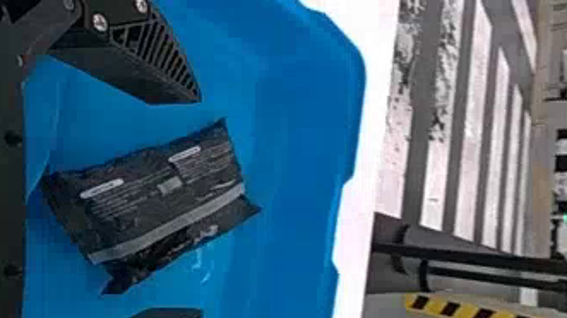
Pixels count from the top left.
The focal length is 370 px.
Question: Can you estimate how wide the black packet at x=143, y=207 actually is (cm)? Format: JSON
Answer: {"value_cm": 7.3}

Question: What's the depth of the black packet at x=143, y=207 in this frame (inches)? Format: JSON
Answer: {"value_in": 8.9}

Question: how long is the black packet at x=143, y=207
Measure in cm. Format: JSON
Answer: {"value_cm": 11.4}

